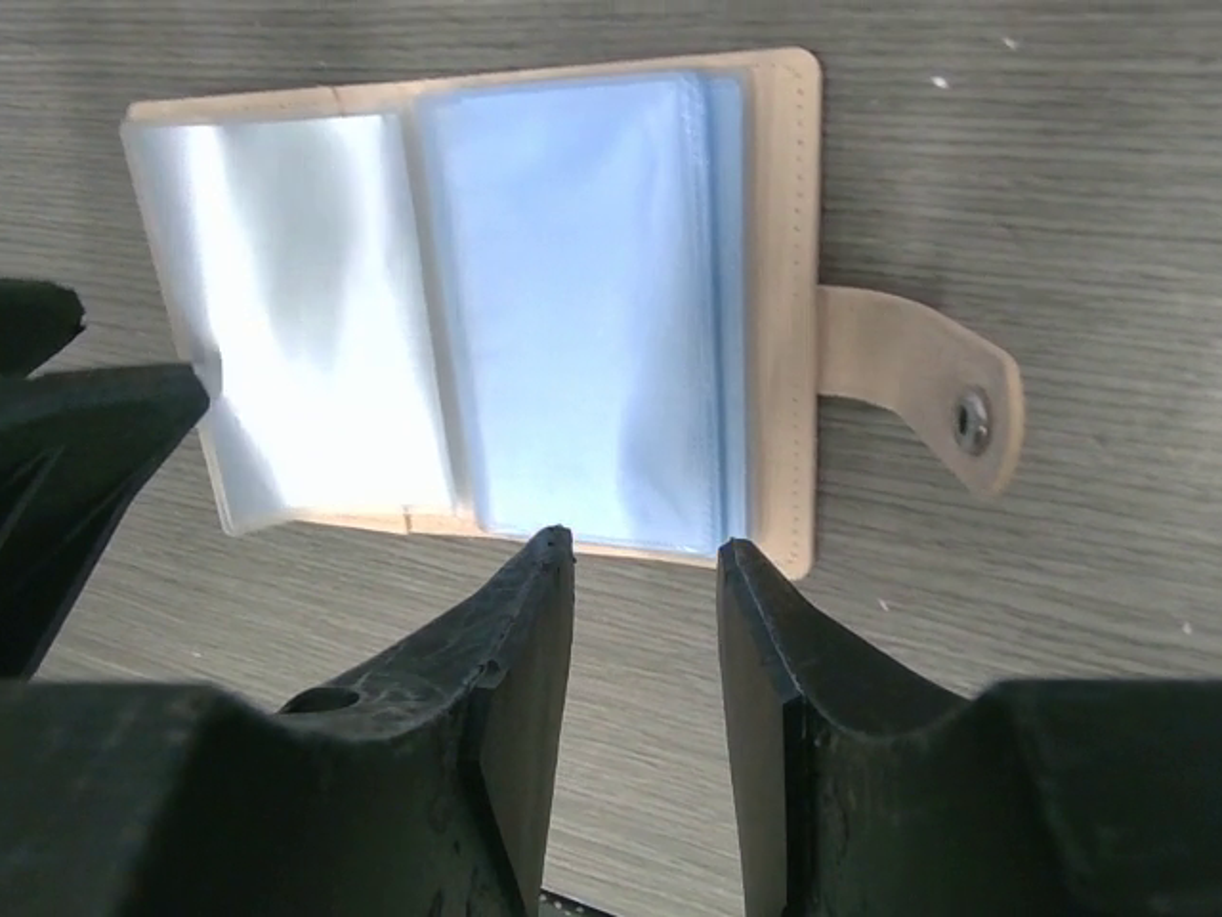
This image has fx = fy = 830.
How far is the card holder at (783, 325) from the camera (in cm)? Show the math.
Real span ≈ 10.3 cm
Opposite edges: (556, 69), (597, 552)
Span in pixels = sqrt((597 - 556)^2 + (552 - 69)^2) = 485 px
Depth = focal length * real span / span in pixels = 830 * 10.3 / 485 = 17.6 cm
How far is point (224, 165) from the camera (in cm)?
18.2
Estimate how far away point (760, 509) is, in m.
0.177
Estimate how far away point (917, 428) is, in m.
0.148
